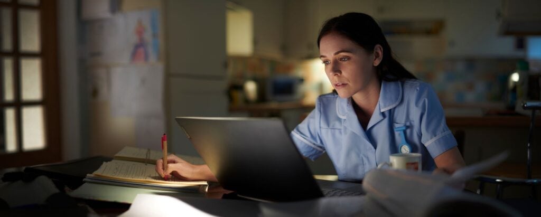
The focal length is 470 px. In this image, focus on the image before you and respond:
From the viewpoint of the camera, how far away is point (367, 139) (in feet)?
4.36

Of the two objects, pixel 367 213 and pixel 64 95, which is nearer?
pixel 367 213

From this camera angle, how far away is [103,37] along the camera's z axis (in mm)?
3258

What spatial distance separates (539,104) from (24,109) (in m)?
2.84

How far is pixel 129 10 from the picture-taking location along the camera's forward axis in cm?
308

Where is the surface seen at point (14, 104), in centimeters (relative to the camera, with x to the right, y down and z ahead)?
(-159, -3, 294)

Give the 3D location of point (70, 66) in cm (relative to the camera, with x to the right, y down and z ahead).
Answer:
(-137, -29, 323)

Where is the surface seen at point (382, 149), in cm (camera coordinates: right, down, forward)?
(31, 11, 131)

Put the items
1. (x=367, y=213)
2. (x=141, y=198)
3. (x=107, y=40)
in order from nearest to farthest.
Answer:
(x=367, y=213) → (x=141, y=198) → (x=107, y=40)

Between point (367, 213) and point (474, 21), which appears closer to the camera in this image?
point (367, 213)

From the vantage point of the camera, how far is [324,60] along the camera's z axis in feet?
4.29

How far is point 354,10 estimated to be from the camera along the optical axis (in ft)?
18.0

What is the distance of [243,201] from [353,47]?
22.6 inches

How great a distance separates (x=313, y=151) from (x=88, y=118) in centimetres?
242

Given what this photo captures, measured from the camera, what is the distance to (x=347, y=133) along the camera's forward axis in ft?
4.47

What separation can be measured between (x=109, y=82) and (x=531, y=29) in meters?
2.85

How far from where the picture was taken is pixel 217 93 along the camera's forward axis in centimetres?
350

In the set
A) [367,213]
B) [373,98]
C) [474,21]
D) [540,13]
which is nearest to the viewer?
[367,213]

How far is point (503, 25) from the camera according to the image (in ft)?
9.70

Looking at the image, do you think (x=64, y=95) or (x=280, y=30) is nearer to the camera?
(x=64, y=95)

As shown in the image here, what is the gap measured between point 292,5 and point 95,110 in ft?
9.76

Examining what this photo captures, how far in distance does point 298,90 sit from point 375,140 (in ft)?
14.4

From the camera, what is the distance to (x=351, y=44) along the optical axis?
51.4 inches
